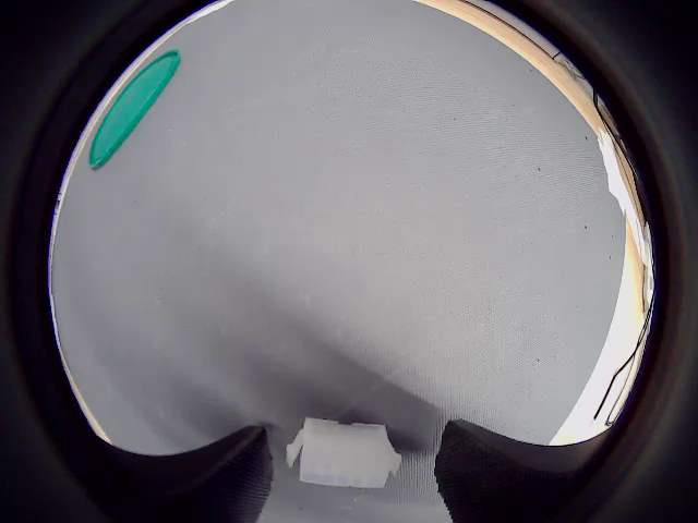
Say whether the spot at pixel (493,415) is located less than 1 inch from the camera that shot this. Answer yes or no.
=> No.
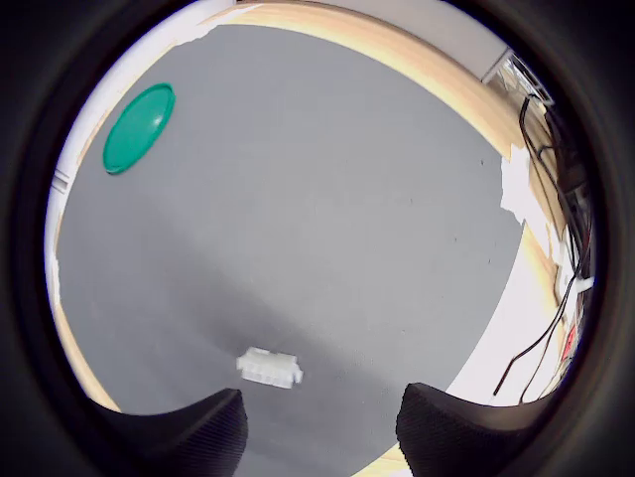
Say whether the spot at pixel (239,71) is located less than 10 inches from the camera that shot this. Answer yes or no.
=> Yes.
